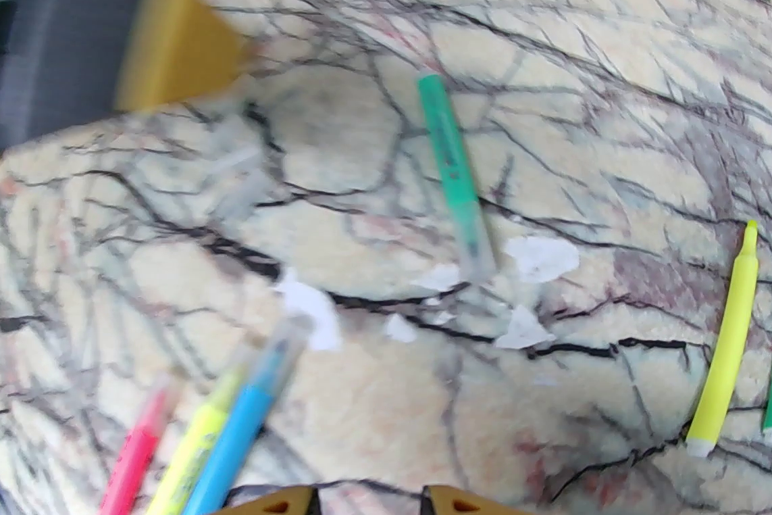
Input: Suppose the green pen located at (471, 235) leans over sideways onto the pen cap located at (165, 393). Which side of the green pen located at (471, 235) should be propped, right or left, camera's view?
Output: left
Input: If this photo were printed on clear film and viewed from the back, would the pen cap located at (165, 393) be on the left or right of the green pen located at (471, 235)?
Output: right
